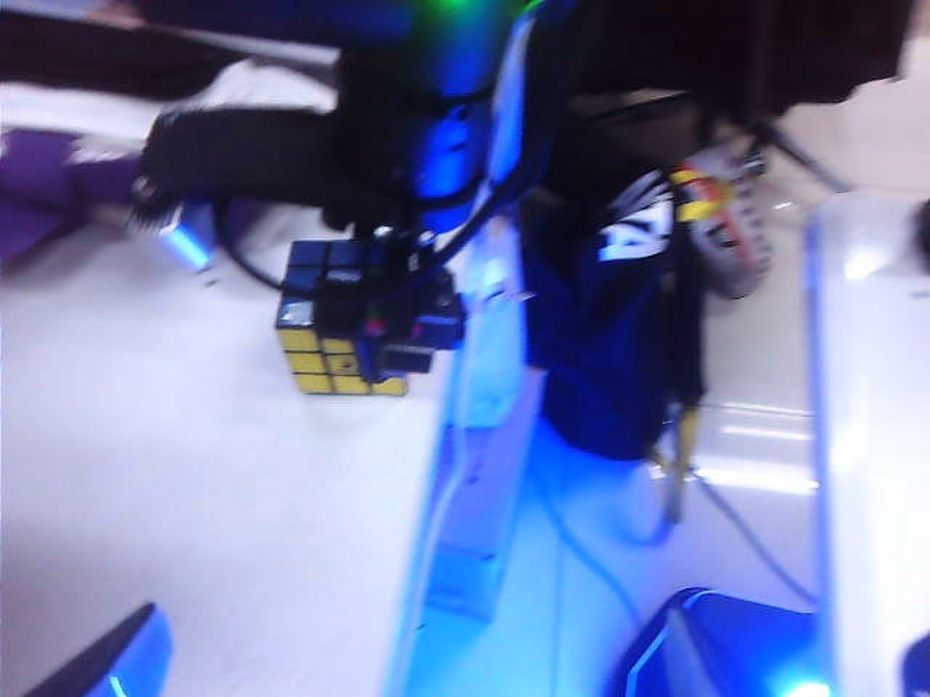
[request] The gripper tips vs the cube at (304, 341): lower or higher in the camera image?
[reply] Lower.
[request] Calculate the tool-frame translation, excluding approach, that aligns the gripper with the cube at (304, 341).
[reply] 2.9 inches to the left / 2.7 inches down.
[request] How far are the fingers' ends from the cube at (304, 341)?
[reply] 9.1 inches.
